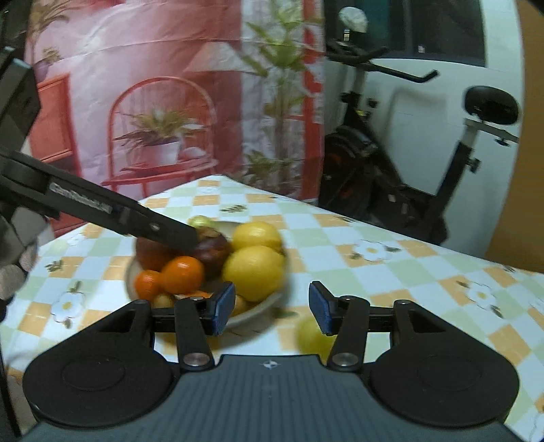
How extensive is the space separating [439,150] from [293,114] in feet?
2.245

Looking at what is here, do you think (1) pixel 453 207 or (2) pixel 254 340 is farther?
(1) pixel 453 207

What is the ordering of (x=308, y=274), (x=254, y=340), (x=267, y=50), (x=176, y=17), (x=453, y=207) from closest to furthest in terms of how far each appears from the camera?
(x=254, y=340), (x=308, y=274), (x=176, y=17), (x=267, y=50), (x=453, y=207)

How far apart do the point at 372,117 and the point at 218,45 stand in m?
0.909

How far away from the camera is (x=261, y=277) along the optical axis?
0.225 m

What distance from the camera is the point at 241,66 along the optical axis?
2.671ft

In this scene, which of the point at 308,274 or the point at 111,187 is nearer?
the point at 308,274

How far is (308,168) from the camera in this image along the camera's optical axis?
1.133 metres

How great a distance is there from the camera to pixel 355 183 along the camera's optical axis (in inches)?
43.77

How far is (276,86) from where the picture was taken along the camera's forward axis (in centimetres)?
91.0

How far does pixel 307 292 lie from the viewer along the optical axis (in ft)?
0.883

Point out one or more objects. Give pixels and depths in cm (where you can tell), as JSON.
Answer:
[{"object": "plate", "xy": [258, 306], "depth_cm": 21.8}, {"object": "small yellow-green fruit", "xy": [315, 337]}]

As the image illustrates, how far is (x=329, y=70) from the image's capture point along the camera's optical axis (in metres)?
1.269

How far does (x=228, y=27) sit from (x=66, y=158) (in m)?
0.744

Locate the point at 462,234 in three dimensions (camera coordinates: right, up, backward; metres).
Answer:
(0.864, -0.049, -0.902)

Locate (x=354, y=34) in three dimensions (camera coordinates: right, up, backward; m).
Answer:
(0.528, 1.185, -1.191)

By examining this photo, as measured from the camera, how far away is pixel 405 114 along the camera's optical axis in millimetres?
1049

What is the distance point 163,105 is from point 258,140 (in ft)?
1.319
